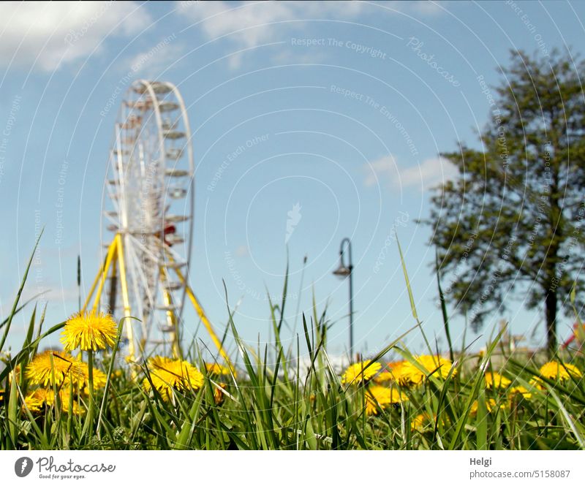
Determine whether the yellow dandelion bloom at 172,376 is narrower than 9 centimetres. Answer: Yes
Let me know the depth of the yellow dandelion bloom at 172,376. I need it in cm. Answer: ~79.2 centimetres
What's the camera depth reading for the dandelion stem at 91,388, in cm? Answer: ~72.3 centimetres
